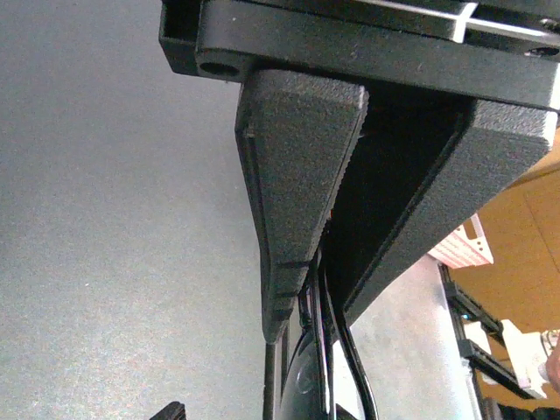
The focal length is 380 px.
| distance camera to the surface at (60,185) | 237 millimeters |
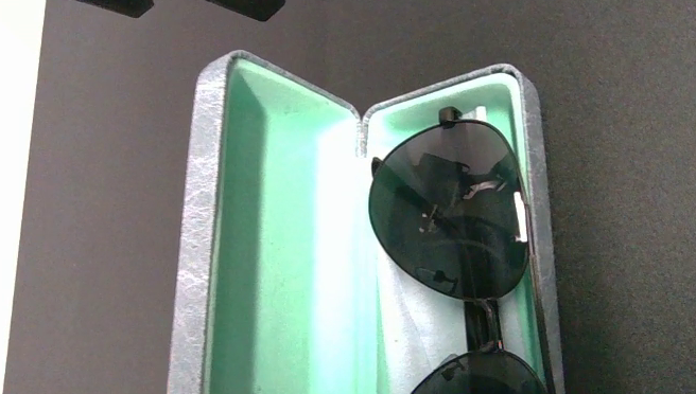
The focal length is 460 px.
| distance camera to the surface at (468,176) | 141 millimeters |
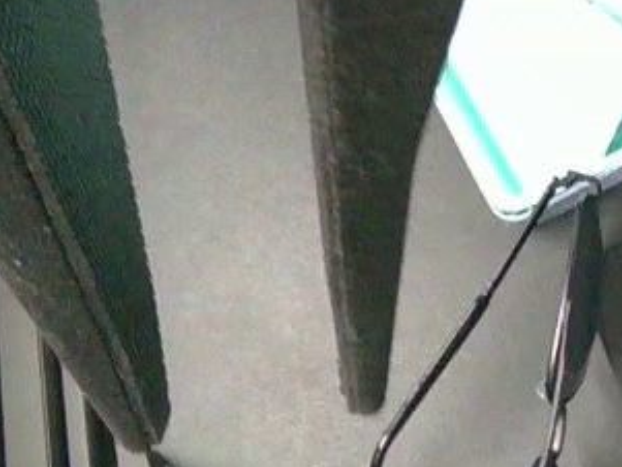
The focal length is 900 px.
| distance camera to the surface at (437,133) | 314 millimeters |
